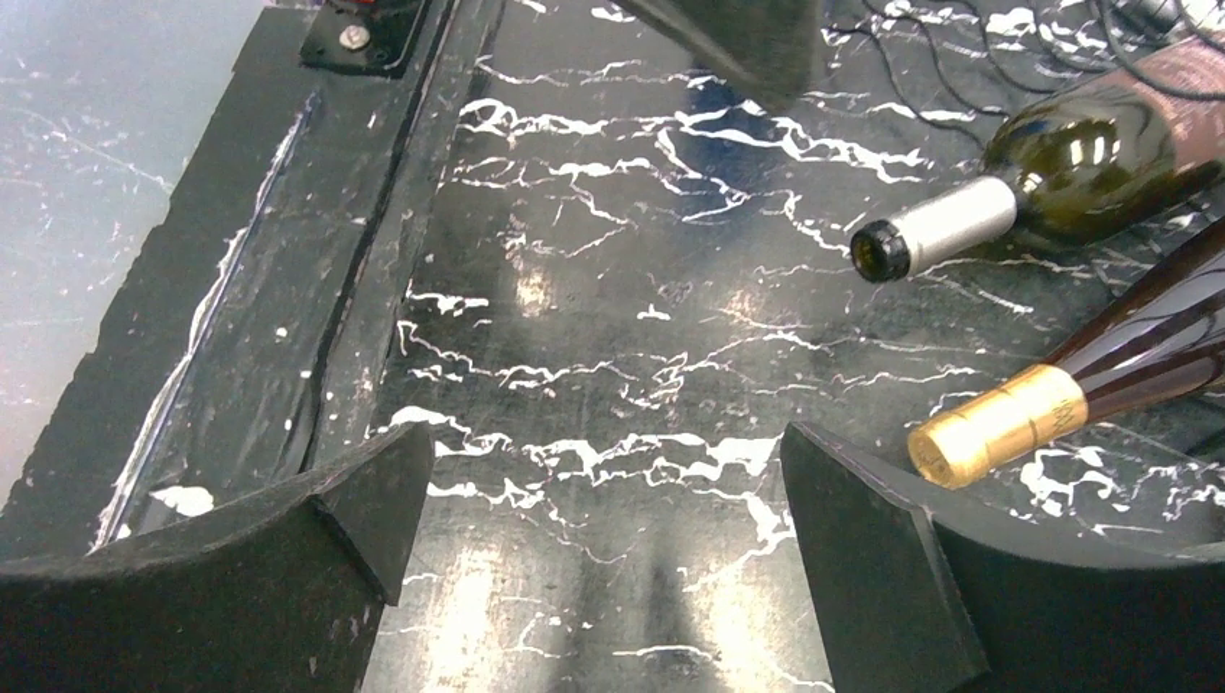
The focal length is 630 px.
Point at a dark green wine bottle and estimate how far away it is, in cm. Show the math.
Pixel: (1104, 155)
Edges: (1010, 119), (1067, 247)
Size in pixels = √((1067 − 1010)² + (247 − 119)²) = 140 px
True size ≈ 6.7 cm
Depth = focal length × true size / size in pixels = 630 × 6.7 / 140 = 30.1 cm
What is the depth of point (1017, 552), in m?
0.068
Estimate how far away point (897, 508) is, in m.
0.089
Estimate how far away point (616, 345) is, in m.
0.318
